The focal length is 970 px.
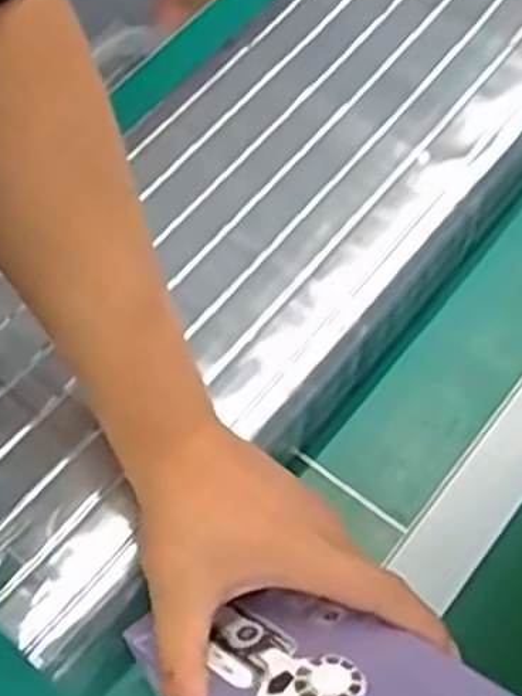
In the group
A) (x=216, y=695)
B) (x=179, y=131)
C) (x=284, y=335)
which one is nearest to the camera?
(x=216, y=695)

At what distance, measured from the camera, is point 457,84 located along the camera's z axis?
58.2 centimetres

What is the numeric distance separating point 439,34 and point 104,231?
1.044 feet

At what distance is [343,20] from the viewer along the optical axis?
0.605m

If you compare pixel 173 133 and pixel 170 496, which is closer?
pixel 170 496

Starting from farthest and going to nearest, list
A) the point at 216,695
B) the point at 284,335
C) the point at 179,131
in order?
the point at 179,131, the point at 284,335, the point at 216,695

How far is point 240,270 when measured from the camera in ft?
1.722

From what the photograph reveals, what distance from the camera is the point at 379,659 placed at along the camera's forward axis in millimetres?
383

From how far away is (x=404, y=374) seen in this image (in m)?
0.599

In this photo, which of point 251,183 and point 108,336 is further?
point 251,183

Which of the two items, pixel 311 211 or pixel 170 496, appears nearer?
pixel 170 496

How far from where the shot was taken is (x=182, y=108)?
1.896ft

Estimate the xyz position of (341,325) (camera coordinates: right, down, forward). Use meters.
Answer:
(0.042, -0.012, 0.513)

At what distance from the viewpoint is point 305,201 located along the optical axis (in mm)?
548

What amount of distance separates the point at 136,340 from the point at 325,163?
0.206m

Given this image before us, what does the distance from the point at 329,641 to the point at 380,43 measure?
0.363 metres

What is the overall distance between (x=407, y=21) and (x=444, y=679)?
401 millimetres

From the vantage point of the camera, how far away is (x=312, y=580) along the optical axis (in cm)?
39.6

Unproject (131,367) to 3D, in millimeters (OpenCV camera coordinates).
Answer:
(-55, 8, 407)

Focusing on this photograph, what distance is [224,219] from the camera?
536 millimetres

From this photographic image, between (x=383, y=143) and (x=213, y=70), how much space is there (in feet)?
0.369

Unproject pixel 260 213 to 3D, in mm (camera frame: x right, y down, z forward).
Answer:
(-1, -74, 535)

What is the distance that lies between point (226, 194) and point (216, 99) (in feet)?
0.240
